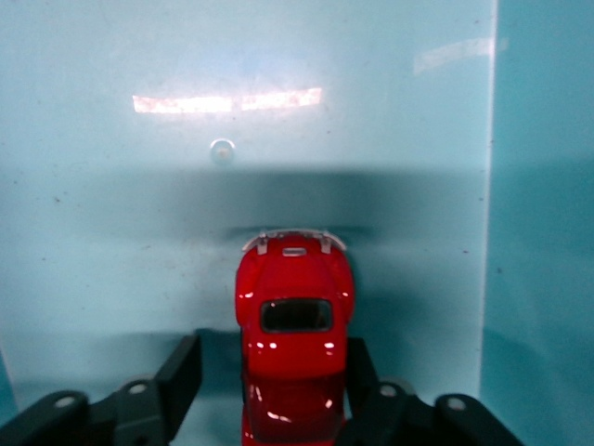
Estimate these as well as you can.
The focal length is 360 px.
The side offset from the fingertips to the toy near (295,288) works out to 0.9 centimetres to the right.
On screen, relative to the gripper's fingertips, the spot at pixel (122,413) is lower.
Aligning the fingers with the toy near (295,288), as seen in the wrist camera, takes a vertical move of 4.3 centimetres up.
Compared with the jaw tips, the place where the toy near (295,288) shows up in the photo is higher.
